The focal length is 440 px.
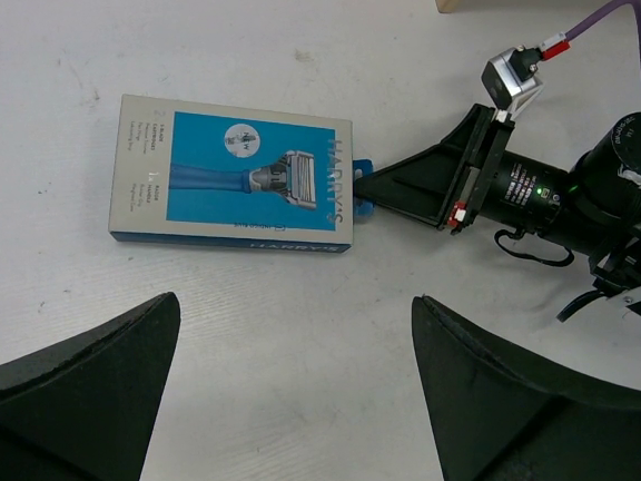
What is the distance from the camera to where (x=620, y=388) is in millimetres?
74

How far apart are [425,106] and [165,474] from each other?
0.407 metres

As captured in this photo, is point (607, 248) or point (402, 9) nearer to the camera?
point (607, 248)

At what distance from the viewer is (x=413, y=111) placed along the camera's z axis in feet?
1.468

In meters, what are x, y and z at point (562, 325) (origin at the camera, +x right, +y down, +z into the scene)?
(0.238, 0.084, 0.429)

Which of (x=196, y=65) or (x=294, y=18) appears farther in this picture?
(x=294, y=18)

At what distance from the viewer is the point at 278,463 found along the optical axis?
335 millimetres

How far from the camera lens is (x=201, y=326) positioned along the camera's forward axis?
0.346 meters

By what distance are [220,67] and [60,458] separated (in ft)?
1.273

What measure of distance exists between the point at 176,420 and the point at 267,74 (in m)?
0.314

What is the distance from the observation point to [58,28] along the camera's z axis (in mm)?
378

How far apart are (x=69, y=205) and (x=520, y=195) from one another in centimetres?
35.2

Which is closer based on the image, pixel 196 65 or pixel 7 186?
pixel 7 186

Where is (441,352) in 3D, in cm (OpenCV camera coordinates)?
(3.2, 3.0, 11.6)

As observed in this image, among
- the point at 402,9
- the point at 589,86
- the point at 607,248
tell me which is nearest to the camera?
the point at 607,248

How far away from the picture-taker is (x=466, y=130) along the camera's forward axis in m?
0.351

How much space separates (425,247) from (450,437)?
314 mm

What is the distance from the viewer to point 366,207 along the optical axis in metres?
0.387

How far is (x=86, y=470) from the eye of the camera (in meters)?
0.086

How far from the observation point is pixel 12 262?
324 mm

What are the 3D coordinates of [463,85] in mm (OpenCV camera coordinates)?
(153, -166, 472)

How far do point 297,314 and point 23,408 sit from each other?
30.3 centimetres

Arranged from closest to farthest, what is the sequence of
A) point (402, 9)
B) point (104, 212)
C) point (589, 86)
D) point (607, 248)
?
1. point (607, 248)
2. point (104, 212)
3. point (402, 9)
4. point (589, 86)
